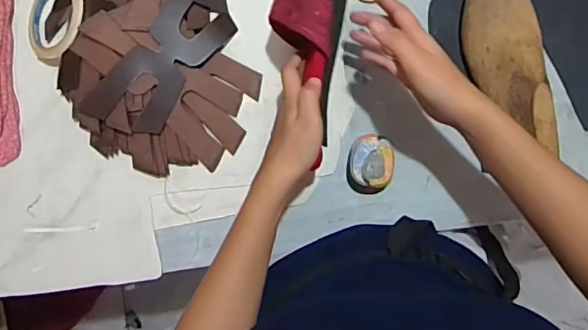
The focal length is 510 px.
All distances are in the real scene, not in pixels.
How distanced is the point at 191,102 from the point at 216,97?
0.098ft

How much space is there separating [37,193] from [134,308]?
3.029ft

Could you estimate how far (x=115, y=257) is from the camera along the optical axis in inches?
24.67

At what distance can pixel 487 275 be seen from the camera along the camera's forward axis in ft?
1.677

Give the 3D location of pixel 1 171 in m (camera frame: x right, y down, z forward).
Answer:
(-0.362, 0.008, 0.628)

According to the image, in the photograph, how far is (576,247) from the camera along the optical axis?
1.379 ft

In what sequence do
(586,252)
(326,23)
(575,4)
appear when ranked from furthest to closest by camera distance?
(575,4) > (326,23) > (586,252)

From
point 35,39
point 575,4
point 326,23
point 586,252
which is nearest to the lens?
point 586,252

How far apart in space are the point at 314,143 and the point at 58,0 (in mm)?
364

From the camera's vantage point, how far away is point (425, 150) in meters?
0.596

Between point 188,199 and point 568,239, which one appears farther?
point 188,199

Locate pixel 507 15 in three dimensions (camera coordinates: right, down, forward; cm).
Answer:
(22.3, -15.7, 53.3)

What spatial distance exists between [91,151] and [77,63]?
110 mm

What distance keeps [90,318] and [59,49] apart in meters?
1.053

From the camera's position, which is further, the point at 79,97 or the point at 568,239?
the point at 79,97

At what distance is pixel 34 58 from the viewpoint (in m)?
0.615

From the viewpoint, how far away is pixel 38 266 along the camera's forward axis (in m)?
0.642

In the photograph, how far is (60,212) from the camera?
630mm

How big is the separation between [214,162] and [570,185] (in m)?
0.369

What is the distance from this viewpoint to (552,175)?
1.383ft

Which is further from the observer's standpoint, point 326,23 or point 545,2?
point 545,2

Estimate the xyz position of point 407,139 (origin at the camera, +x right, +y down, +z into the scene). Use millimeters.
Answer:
(132, -30, 597)

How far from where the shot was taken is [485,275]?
50.9 centimetres
